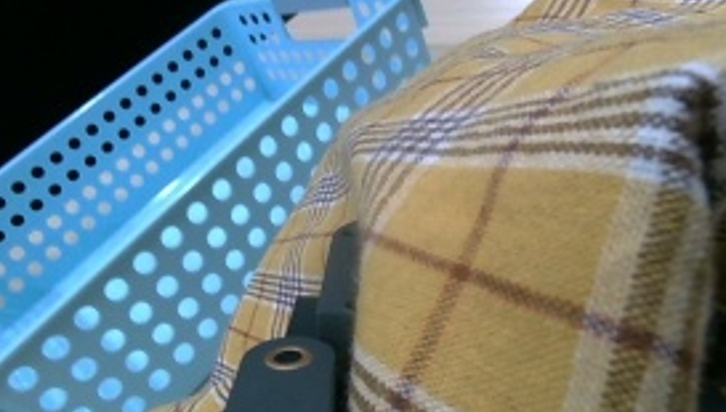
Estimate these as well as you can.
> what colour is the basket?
light blue
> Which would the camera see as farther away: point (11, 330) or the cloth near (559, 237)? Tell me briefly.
Point (11, 330).
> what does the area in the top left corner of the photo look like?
plain black and dark
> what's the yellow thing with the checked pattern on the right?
it's a piece of plaid fabric, maybe a shirt or other cloth.
